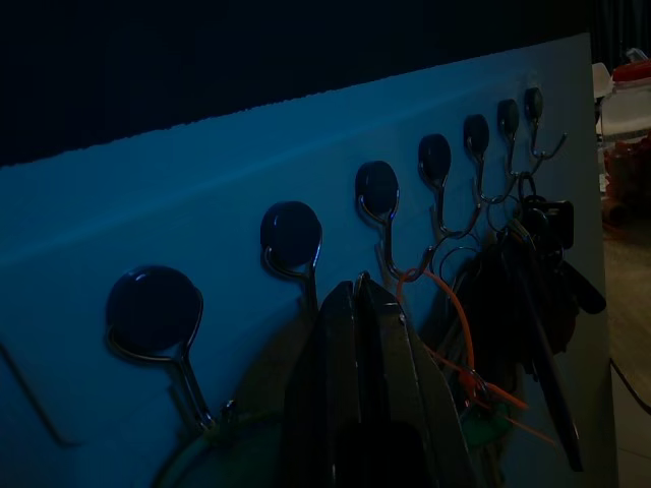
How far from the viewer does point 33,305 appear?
0.076m

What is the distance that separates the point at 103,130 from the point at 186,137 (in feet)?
0.061

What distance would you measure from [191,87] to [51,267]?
5.1 cm

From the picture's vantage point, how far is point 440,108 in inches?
6.92

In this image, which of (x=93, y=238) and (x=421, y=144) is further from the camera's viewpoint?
(x=421, y=144)

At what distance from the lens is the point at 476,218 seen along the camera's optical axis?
0.666 feet

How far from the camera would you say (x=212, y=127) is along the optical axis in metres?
0.102

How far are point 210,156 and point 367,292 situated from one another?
0.052 metres

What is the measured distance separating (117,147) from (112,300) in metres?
0.033

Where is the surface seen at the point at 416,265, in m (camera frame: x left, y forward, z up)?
(-0.037, 0.166, -0.009)

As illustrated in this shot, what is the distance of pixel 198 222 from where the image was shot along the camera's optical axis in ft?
0.327

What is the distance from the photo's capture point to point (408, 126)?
0.159 meters

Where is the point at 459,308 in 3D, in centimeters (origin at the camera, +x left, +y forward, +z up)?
(-4.8, 14.7, -2.3)

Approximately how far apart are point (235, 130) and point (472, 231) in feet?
0.449

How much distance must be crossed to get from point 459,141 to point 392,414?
154 millimetres

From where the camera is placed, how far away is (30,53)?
75 mm

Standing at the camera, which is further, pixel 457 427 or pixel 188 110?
pixel 188 110

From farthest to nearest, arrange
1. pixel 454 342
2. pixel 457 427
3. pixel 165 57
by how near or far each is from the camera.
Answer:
1. pixel 454 342
2. pixel 165 57
3. pixel 457 427

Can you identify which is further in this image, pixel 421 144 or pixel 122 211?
pixel 421 144

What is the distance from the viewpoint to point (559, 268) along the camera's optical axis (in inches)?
9.18

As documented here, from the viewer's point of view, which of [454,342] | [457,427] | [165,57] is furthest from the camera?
[454,342]

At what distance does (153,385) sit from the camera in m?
0.093

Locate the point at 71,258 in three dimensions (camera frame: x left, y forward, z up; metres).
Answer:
(0.051, 0.081, -0.003)
